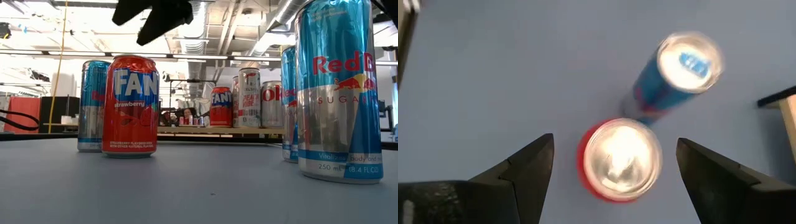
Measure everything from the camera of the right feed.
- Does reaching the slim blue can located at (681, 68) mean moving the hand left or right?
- That's right.
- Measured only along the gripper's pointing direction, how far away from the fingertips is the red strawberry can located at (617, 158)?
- About 1.1 in along the axis.
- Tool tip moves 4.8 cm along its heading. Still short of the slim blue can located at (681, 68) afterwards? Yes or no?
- Yes
